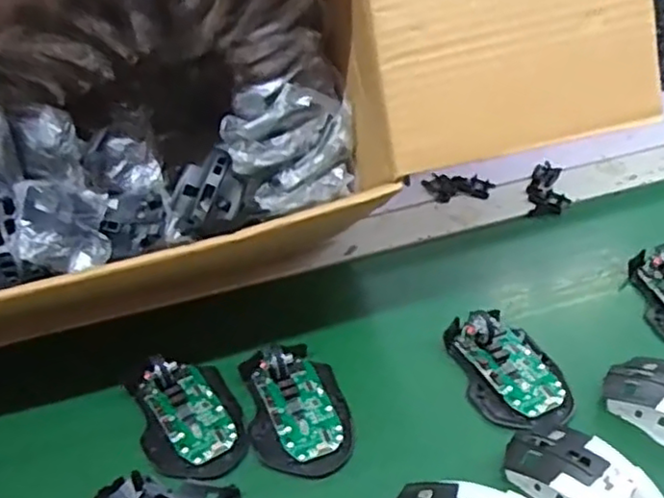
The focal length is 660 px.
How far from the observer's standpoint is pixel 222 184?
1.836ft

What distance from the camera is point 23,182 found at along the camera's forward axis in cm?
49.3

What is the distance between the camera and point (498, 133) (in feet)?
1.51

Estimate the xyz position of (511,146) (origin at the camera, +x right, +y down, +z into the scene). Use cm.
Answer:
(11.9, -6.3, 46.1)

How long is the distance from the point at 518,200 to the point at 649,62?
23.5cm

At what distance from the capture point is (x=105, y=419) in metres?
0.49

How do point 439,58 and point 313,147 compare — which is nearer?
point 439,58

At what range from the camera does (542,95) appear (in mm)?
454

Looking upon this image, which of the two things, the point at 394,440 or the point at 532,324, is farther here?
the point at 532,324

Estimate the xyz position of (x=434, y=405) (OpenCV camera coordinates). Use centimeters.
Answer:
(7.7, 12.0, 48.5)

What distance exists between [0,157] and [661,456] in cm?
51.3

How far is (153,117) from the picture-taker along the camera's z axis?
553mm

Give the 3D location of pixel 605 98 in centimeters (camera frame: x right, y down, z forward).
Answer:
(17.5, -9.1, 45.1)

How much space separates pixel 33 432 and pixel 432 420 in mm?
307

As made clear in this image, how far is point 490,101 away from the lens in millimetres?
456

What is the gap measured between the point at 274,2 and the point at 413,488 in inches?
15.00

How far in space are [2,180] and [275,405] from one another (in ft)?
0.86

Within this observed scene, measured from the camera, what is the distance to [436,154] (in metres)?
0.46

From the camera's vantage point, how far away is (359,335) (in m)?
0.55
